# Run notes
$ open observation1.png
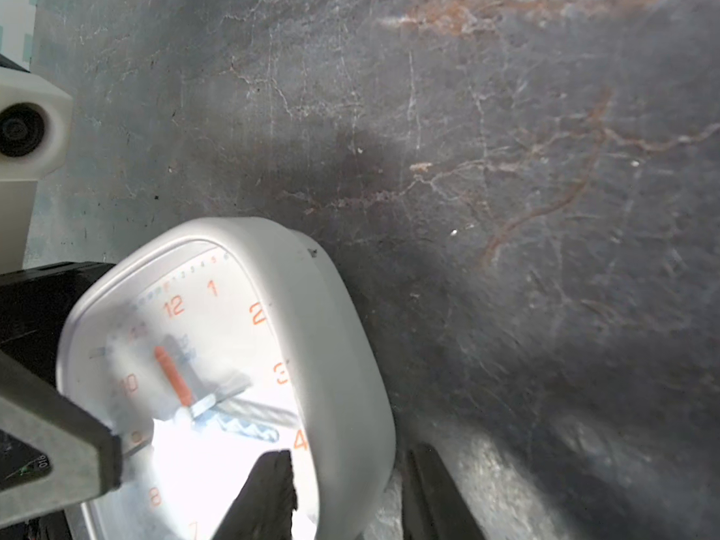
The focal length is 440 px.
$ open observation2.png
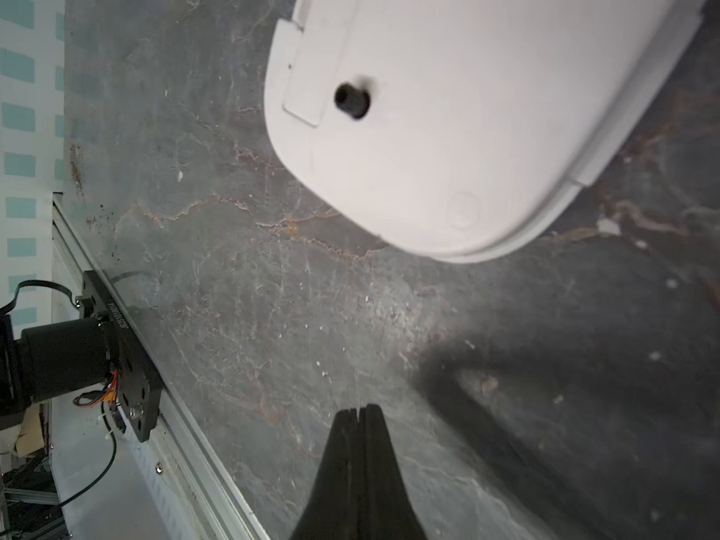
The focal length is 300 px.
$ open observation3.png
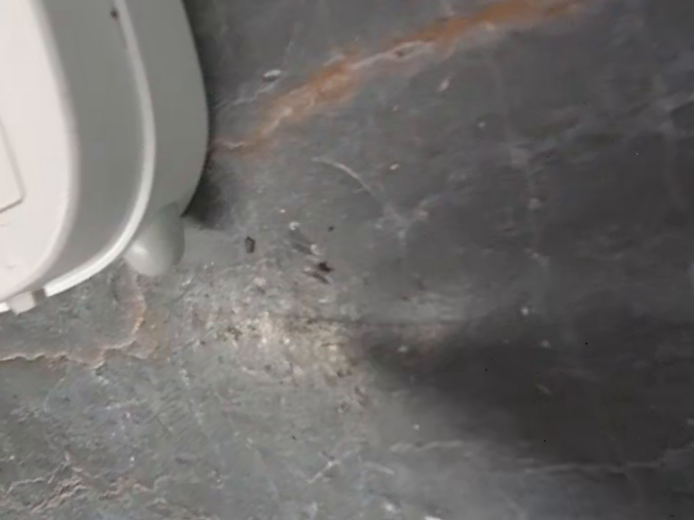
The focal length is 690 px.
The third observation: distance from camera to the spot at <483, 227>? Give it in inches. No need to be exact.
5

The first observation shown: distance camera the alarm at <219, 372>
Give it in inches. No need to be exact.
5

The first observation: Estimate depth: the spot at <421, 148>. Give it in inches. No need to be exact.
5

